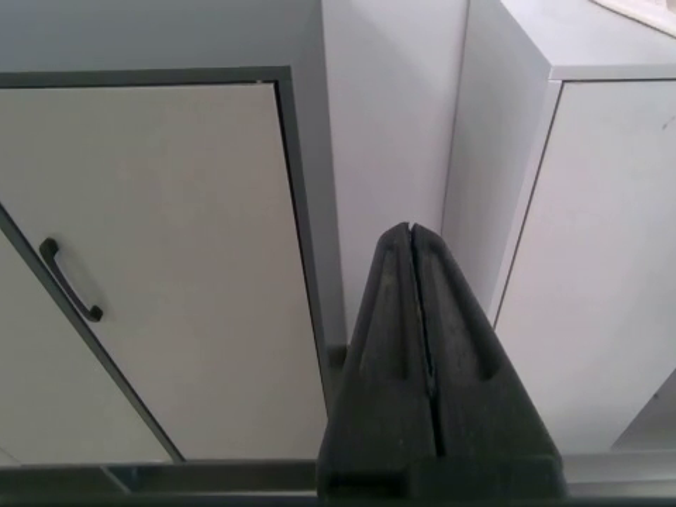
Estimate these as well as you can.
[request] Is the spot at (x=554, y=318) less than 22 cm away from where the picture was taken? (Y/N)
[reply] N
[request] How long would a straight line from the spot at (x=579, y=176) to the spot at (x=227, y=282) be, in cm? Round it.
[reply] 35 cm
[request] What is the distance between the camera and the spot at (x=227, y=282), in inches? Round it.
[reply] 19 in
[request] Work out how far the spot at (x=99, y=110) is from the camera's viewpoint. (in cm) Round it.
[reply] 36 cm
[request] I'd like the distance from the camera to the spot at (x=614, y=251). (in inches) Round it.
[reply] 18 in
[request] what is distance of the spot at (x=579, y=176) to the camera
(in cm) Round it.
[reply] 38 cm
